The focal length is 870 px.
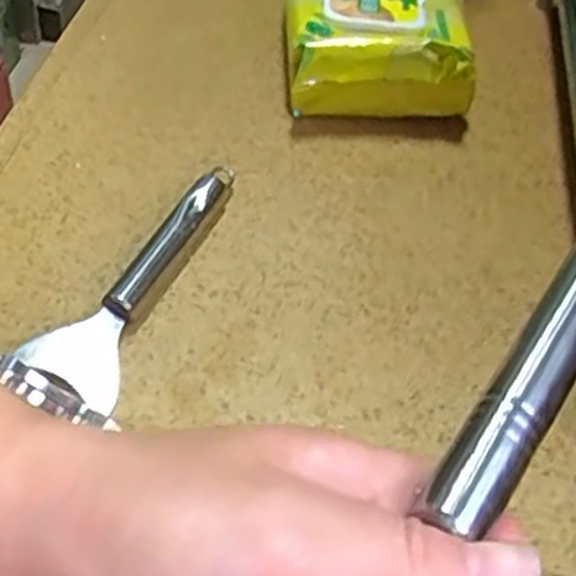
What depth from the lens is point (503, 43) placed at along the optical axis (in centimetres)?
61.8

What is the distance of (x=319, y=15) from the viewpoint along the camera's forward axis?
0.520 meters

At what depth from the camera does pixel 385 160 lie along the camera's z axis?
1.662 ft

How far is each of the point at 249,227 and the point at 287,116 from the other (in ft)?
0.334

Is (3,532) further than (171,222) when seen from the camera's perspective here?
No

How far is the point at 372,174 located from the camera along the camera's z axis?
1.631 feet

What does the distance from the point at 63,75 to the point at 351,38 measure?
0.188 m

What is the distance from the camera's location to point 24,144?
1.627ft

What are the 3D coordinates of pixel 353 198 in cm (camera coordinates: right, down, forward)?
(3.6, -5.0, 48.5)

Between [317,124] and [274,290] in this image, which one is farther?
[317,124]

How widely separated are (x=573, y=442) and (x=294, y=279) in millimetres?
147

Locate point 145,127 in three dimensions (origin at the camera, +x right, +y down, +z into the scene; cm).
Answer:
(-8.6, -9.7, 51.4)

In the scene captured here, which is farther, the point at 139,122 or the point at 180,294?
the point at 139,122

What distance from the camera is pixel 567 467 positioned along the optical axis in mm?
376

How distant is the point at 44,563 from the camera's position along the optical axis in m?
0.158

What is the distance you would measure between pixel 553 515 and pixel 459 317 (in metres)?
0.102

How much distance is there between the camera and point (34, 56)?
1912 mm

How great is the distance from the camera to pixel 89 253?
43.6cm

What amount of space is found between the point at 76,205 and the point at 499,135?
0.841ft

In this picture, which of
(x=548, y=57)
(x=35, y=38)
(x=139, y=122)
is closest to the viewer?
(x=139, y=122)

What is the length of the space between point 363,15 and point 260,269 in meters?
0.186

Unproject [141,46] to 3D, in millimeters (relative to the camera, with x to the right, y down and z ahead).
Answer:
(-101, -166, 582)

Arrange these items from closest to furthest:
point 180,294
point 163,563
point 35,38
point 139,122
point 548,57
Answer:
1. point 163,563
2. point 180,294
3. point 139,122
4. point 548,57
5. point 35,38
